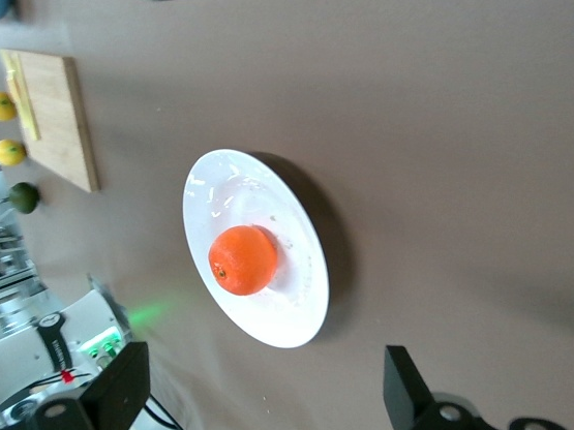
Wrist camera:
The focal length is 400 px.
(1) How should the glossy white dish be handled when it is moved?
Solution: It should be held level and moved slowly so that nothing rolls off it.
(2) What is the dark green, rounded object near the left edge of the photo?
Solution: It appears to be an avocado or a similar dark green fruit.
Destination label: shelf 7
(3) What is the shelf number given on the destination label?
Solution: The destination label gives shelf number 7.
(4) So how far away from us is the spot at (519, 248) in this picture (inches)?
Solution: 10.4
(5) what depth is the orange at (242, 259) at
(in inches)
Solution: 15.9
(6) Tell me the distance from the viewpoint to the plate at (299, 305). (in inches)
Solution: 16.5
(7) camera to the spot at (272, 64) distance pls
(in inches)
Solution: 14.3
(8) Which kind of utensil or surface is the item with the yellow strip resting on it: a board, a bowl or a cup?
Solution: Board
